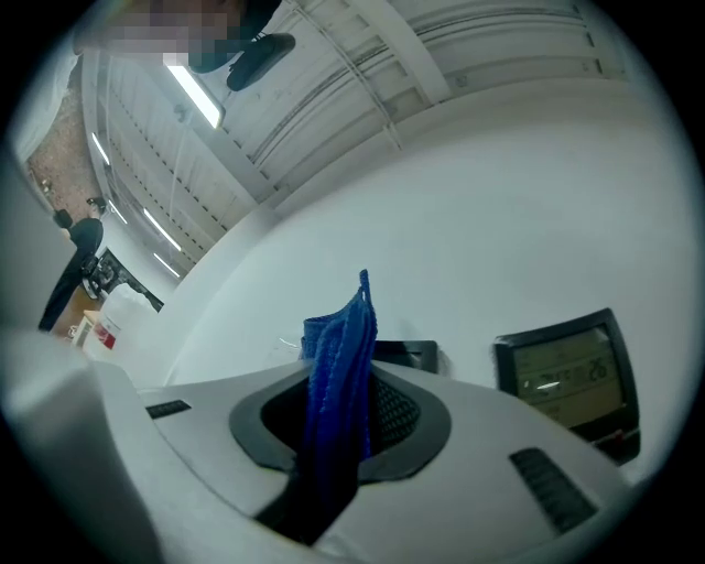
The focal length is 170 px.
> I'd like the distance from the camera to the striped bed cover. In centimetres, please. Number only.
Striped bed cover not visible
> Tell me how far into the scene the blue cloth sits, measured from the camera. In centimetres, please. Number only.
7.8
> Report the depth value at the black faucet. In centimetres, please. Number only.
No black faucet in this image
